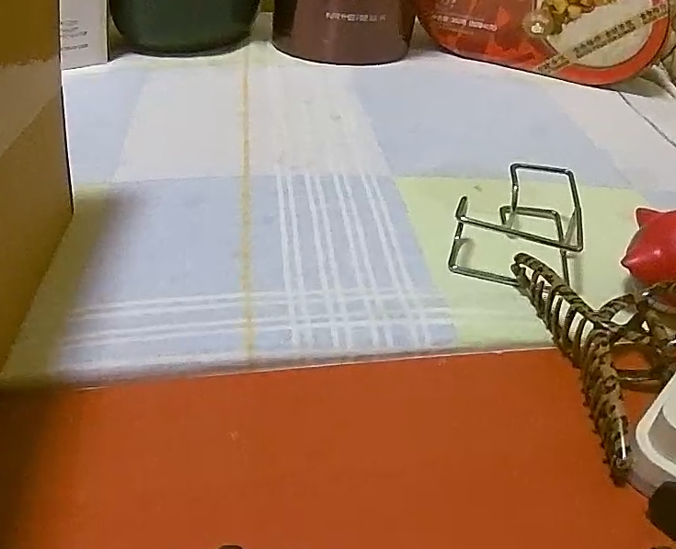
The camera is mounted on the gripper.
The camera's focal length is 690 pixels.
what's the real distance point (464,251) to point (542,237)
approx 0.042m
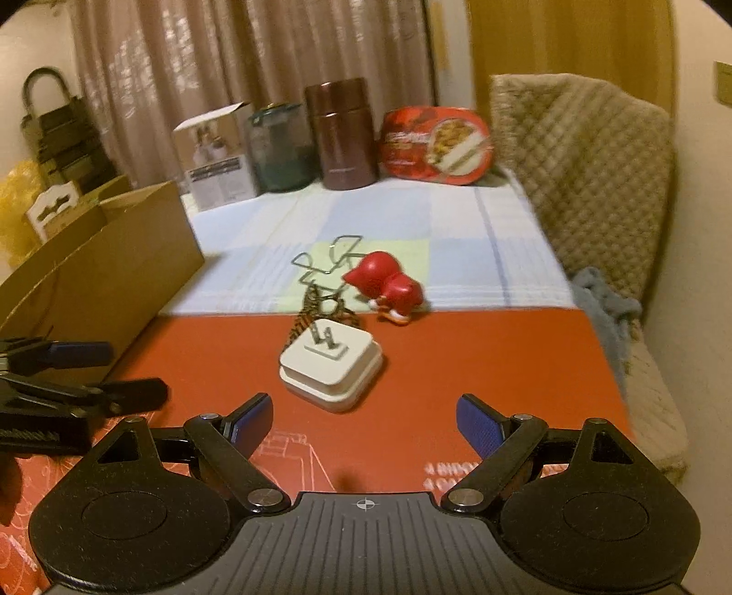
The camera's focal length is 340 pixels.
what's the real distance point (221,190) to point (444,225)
approx 0.439m
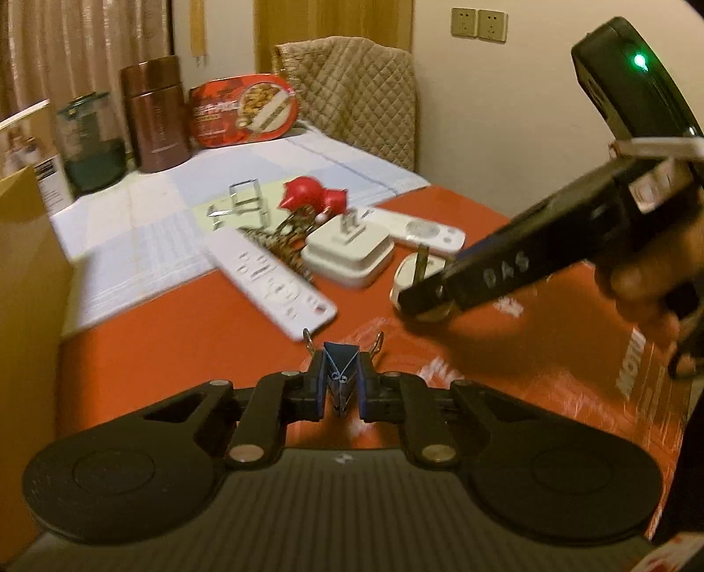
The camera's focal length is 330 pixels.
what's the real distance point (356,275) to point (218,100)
approx 0.468m
